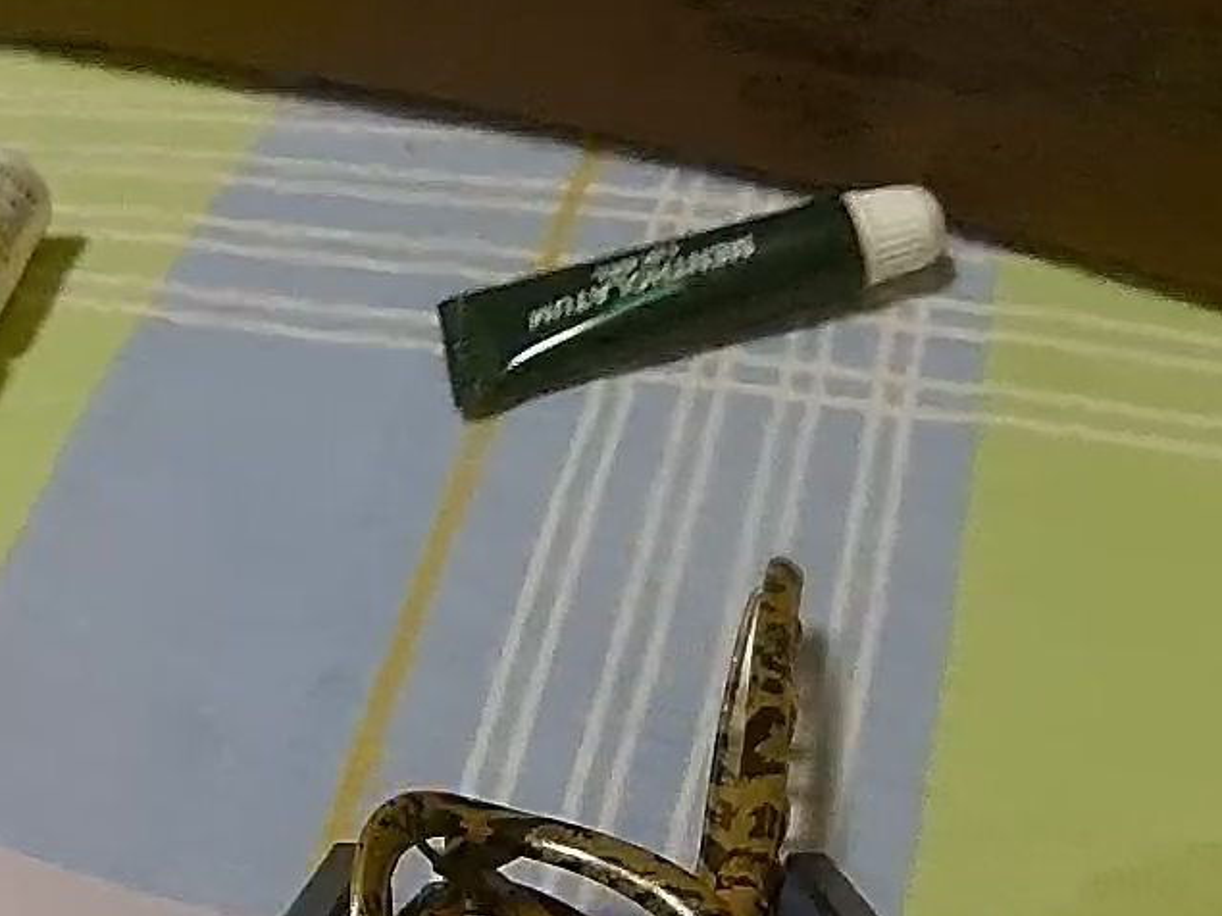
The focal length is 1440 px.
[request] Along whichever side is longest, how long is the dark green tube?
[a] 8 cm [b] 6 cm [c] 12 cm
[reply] a
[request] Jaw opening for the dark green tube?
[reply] 2 cm
